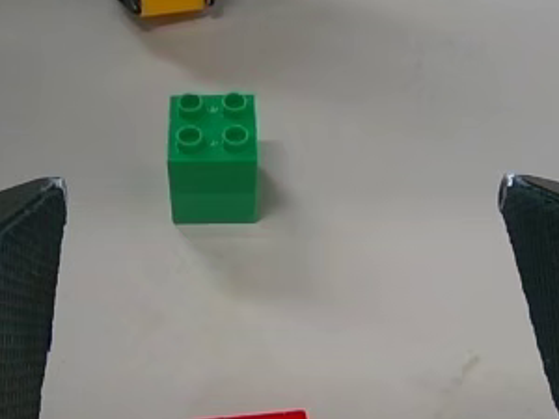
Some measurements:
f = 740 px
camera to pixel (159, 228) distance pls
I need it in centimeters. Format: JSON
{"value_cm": 24.8}
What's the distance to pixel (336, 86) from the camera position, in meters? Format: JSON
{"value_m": 0.289}
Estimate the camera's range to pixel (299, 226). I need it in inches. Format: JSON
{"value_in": 9.9}
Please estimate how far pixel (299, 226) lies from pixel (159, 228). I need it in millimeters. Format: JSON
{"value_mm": 47}
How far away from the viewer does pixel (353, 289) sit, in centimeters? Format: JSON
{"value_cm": 23.7}
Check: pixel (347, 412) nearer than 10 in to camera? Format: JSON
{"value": true}
